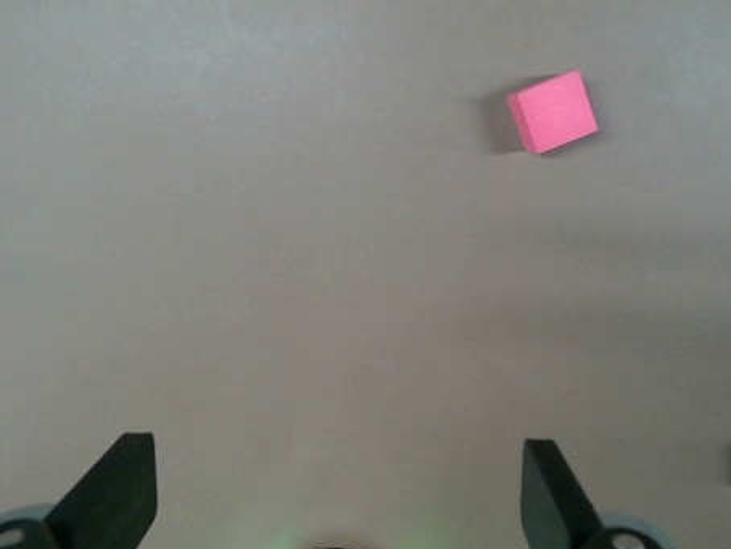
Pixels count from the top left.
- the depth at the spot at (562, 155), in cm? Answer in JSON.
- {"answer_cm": 63.0}
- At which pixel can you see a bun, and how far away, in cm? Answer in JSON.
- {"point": null, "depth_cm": null}
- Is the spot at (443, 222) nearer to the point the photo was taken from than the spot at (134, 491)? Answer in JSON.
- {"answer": false}
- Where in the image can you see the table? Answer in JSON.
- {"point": [338, 454]}
